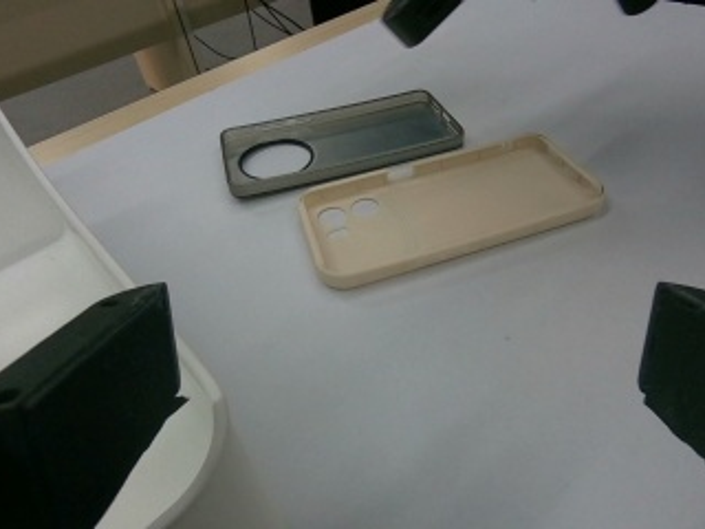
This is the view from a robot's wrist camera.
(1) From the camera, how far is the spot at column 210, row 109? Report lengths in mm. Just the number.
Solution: 419
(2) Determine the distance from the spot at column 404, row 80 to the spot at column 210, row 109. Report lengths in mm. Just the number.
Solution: 170
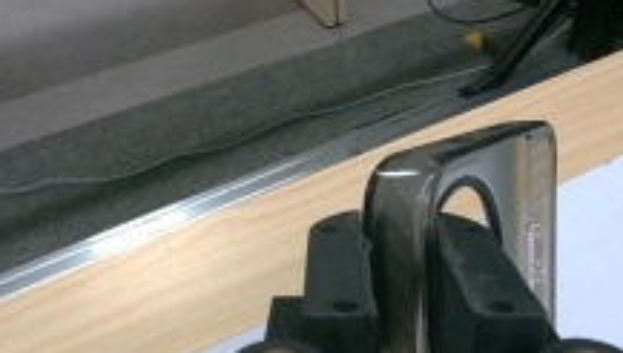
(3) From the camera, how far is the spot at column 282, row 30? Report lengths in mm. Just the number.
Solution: 1792
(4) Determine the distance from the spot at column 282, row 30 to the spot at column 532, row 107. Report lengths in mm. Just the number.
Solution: 1435
